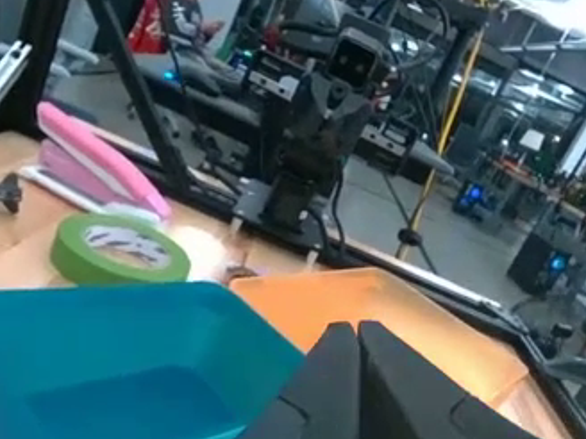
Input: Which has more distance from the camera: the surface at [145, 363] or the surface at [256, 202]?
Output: The surface at [256, 202] sits farther back.
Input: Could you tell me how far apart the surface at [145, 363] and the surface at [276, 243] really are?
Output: About 38.6 cm, straight-line.
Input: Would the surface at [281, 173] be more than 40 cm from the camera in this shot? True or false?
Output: true
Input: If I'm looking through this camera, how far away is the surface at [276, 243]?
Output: It's roughly 76.7 cm from the lens.
